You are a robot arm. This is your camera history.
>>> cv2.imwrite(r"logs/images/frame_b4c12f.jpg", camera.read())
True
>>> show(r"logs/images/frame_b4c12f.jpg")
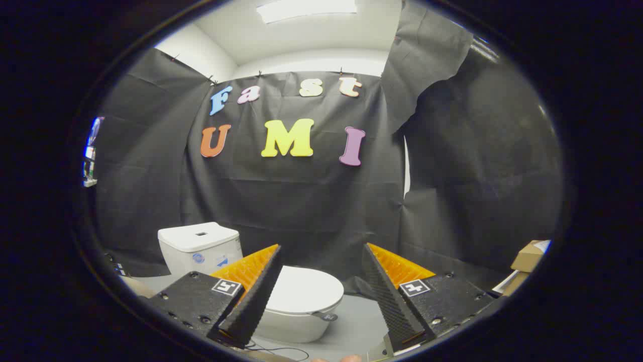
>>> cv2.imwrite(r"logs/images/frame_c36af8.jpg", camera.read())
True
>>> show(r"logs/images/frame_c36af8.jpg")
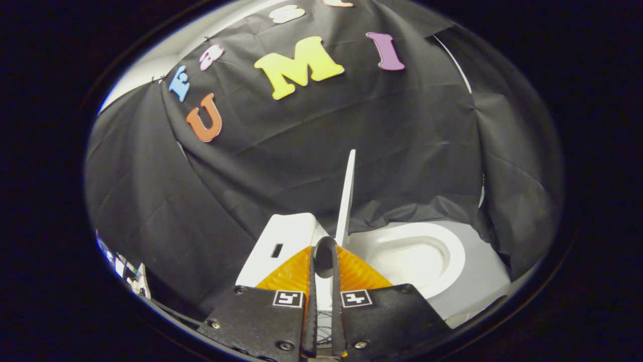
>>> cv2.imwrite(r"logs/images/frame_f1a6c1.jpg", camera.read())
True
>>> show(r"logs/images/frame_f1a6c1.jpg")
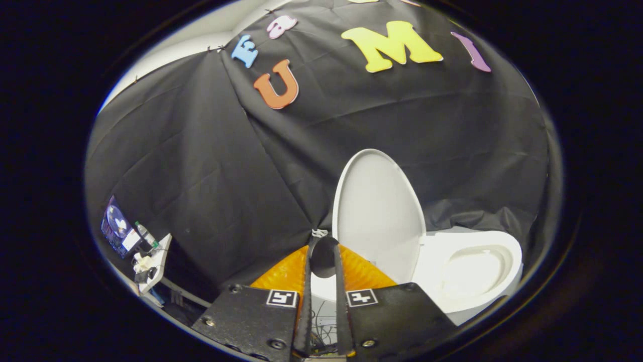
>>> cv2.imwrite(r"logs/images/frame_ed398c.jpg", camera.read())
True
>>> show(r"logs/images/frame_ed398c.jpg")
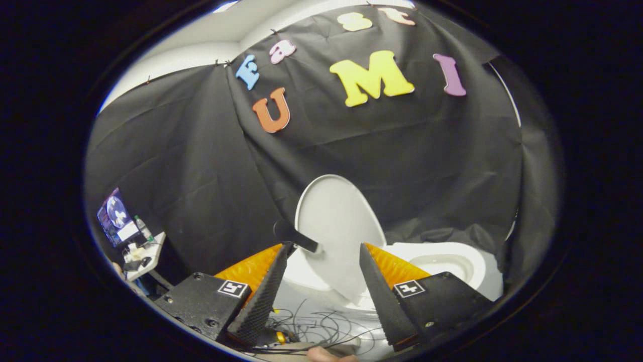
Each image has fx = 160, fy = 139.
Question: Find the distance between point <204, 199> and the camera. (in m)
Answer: approx. 0.876 metres

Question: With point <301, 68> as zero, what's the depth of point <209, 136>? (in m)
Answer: approx. 0.113 metres

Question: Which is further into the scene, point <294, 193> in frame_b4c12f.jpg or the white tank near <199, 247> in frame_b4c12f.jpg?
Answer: point <294, 193> in frame_b4c12f.jpg

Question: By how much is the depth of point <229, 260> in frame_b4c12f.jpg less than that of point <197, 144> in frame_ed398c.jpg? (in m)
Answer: 0.245 metres

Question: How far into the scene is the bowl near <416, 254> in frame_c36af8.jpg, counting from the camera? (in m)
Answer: approx. 0.407 metres

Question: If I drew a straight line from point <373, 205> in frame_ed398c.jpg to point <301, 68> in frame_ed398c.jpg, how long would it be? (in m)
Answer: approx. 1.164 metres

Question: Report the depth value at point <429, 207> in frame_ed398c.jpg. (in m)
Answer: approx. 0.913 metres

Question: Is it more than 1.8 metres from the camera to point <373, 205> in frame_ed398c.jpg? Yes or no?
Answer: no

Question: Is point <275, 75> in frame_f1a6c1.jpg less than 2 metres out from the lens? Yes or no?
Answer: yes

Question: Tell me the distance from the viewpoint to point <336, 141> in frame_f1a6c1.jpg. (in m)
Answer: approx. 0.915 metres

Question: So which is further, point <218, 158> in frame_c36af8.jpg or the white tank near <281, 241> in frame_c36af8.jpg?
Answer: point <218, 158> in frame_c36af8.jpg

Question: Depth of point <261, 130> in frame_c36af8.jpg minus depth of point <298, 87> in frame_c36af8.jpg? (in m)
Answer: approx. 0.162 metres

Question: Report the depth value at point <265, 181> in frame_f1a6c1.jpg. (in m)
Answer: approx. 1.074 metres

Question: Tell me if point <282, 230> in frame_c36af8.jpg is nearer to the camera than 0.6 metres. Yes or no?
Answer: yes

